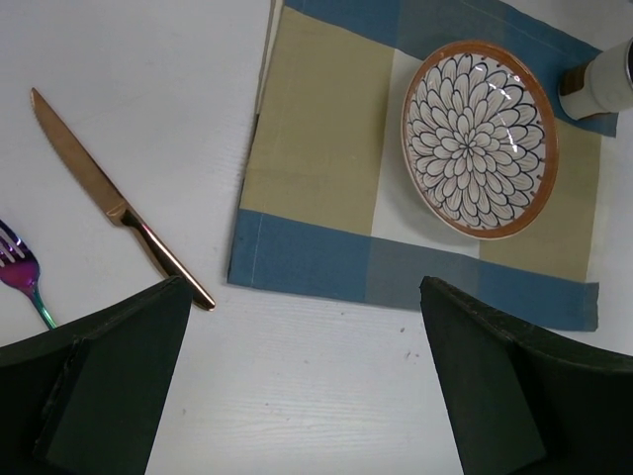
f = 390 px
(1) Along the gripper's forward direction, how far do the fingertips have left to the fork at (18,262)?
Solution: 8.5 cm.
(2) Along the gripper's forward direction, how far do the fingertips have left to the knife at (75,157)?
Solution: 15.7 cm.
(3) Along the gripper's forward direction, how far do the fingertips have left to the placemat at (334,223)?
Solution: 16.5 cm.
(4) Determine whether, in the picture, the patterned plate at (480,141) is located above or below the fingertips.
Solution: Above.
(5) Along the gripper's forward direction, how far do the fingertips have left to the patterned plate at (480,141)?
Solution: 27.4 cm.
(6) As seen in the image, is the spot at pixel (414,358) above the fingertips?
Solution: No.
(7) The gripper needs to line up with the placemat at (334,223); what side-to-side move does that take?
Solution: 2.1 cm right.
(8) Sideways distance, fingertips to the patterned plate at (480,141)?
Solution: 18.5 cm right.
